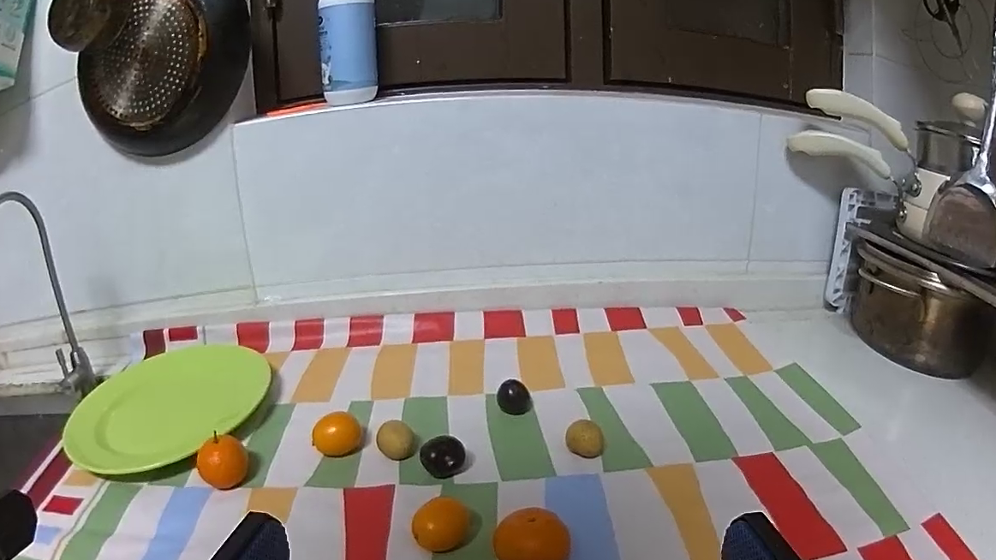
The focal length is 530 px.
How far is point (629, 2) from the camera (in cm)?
50.1
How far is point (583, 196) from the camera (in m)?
0.544
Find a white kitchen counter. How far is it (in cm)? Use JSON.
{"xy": [952, 455], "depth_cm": 33.5}
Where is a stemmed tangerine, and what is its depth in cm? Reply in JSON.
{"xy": [222, 461], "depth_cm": 32.6}
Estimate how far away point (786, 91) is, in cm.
56.1
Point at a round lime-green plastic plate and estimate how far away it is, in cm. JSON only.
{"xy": [156, 404], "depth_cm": 42.8}
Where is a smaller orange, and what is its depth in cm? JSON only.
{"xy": [440, 524], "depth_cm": 28.4}
